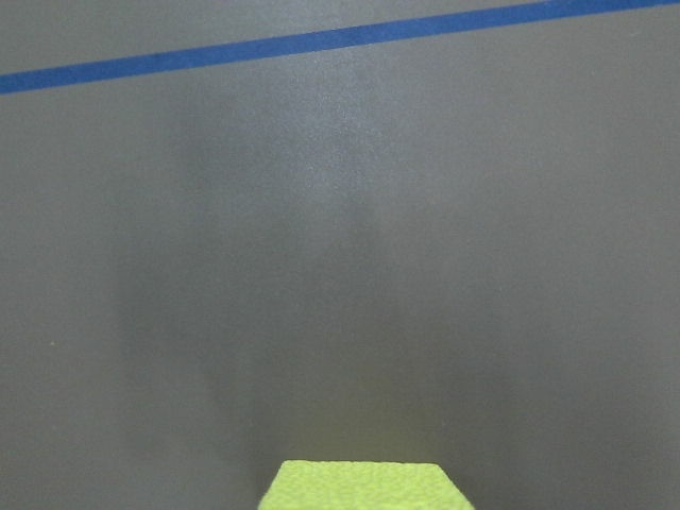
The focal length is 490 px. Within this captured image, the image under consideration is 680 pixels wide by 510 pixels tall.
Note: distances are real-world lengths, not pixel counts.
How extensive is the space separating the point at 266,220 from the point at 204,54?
8.7cm

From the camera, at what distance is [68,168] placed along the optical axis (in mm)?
222

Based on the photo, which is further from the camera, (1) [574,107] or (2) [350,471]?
(1) [574,107]

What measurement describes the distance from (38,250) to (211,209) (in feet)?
0.255

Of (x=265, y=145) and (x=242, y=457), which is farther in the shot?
(x=265, y=145)

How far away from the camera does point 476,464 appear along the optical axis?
0.197 metres

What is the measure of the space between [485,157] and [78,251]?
186 mm

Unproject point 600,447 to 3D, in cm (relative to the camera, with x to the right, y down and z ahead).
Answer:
(10.6, 7.9, 19.8)

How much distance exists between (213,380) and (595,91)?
0.216m

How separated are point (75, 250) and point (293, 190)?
0.325 feet

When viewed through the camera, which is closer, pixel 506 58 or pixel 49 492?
pixel 49 492

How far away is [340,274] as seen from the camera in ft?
0.697

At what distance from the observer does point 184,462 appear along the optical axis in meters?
0.198

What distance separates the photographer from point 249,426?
0.201m

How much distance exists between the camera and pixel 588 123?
225mm

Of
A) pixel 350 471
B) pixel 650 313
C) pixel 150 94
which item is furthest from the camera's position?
pixel 150 94

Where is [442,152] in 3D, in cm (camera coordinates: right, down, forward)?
(4.6, -4.6, 22.3)

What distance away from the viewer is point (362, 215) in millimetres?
217

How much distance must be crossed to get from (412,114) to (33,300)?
18.7cm

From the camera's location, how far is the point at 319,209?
8.58 inches

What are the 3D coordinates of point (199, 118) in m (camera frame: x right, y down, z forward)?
(-0.065, -0.062, 0.227)

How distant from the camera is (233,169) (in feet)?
0.727

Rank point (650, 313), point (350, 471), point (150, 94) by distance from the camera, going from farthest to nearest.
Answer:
1. point (150, 94)
2. point (650, 313)
3. point (350, 471)
